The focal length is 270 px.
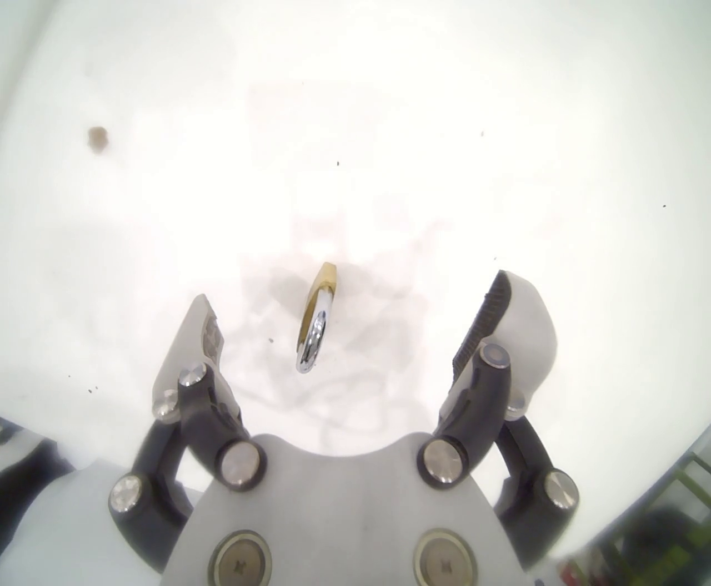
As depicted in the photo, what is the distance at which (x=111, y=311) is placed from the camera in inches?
6.45

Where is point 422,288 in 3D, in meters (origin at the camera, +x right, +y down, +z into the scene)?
(0.045, 0.005, 0.170)

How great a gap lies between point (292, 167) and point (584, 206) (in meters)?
0.178

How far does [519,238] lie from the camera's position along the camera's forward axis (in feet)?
0.537

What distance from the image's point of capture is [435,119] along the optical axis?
14.1cm

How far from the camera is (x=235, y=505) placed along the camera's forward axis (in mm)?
52

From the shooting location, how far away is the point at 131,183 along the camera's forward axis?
142 millimetres

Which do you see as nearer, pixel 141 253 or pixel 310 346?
pixel 310 346

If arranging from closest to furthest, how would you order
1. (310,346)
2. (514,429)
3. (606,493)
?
(514,429) < (310,346) < (606,493)

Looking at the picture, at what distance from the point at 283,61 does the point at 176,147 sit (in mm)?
71

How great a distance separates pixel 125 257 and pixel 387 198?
0.159 m

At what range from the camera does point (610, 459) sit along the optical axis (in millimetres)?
233

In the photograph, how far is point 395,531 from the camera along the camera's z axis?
0.048 m

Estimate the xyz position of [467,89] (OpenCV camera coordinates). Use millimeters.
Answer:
(61, -101, 138)

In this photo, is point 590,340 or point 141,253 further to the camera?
point 590,340

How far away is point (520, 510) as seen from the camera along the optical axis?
61mm

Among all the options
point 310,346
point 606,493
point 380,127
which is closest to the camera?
point 310,346

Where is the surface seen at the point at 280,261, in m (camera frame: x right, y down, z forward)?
(-0.043, -0.011, 0.160)

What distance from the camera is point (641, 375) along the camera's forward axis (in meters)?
0.203

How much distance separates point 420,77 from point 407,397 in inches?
7.93

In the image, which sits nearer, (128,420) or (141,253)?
(141,253)

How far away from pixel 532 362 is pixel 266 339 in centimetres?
14.8

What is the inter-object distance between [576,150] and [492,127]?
5.5 cm
